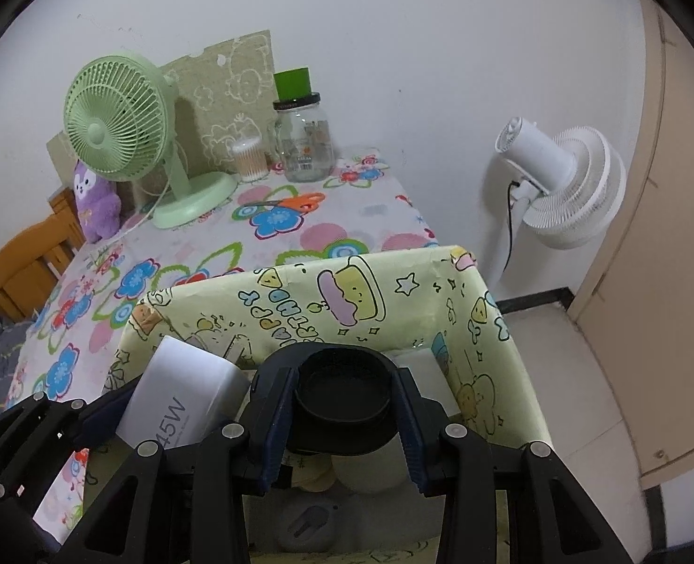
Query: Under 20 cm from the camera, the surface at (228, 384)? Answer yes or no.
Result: Yes.
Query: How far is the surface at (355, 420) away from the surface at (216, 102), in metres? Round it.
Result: Looks like 0.59 m.
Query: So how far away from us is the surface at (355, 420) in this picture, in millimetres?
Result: Maybe 99 mm.
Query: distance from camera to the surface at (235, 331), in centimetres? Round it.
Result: Its depth is about 17 cm.
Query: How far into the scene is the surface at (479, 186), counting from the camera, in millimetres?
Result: The camera is 643 mm from the surface at (479, 186).
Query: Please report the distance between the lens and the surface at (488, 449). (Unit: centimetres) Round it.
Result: The surface at (488, 449) sits about 6 cm away.
